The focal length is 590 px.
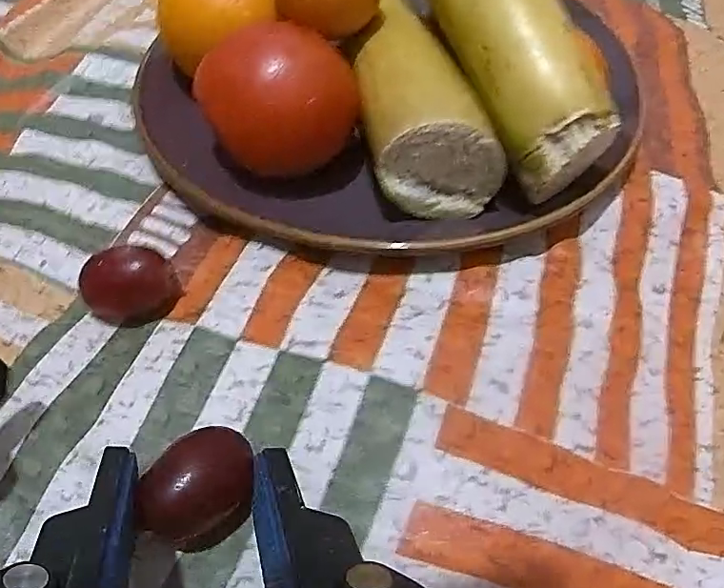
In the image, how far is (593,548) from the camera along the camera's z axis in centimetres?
11.7

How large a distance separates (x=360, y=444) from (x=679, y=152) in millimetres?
165

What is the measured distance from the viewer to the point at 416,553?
0.115m

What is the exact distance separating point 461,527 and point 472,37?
0.411ft

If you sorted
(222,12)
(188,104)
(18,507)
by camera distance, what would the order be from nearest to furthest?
(18,507), (222,12), (188,104)

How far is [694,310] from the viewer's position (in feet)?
0.537

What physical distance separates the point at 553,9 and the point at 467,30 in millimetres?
27

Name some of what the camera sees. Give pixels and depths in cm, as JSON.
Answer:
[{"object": "dark plate", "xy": [197, 172], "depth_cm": 18.0}, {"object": "small dark red fruit", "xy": [128, 286], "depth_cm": 14.3}, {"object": "red tomato", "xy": [278, 100], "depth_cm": 15.7}]

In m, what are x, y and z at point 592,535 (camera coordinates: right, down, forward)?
(0.056, 0.052, 0.119)

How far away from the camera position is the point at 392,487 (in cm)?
12.3

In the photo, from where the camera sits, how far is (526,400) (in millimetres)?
138

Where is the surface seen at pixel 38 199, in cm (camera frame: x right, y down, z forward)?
(-10.8, -3.4, 17.7)

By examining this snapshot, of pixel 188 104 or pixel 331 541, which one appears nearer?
pixel 331 541

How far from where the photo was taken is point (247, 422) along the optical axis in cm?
13.3

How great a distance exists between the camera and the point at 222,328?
148 millimetres

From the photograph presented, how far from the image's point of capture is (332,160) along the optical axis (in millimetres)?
188

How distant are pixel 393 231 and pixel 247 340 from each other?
0.052m
